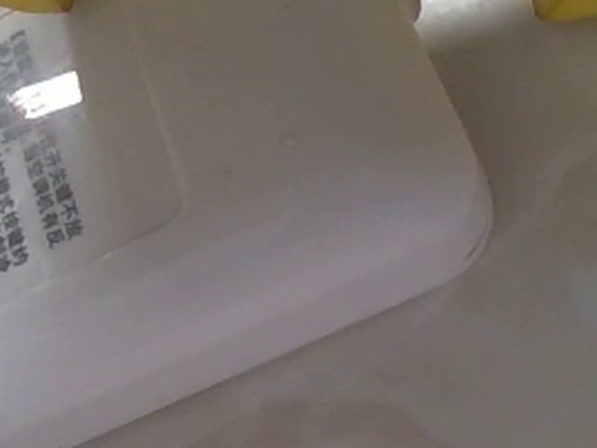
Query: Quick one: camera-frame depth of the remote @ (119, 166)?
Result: Approximately 8.6 cm.
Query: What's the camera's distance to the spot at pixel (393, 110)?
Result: Maybe 8.1 cm.
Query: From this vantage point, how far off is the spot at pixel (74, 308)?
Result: It's roughly 8.3 cm from the lens.
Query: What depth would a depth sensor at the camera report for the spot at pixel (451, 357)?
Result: Somewhere near 8.8 cm.
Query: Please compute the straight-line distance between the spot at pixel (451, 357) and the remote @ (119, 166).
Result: Approximately 3.8 cm.
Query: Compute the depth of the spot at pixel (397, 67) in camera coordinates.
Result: 8.3 cm, roughly.
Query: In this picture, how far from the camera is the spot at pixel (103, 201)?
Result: Maybe 8.5 cm.
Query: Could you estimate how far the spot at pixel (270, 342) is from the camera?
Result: 8.3 cm.
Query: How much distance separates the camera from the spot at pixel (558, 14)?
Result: Estimated at 8.9 cm.
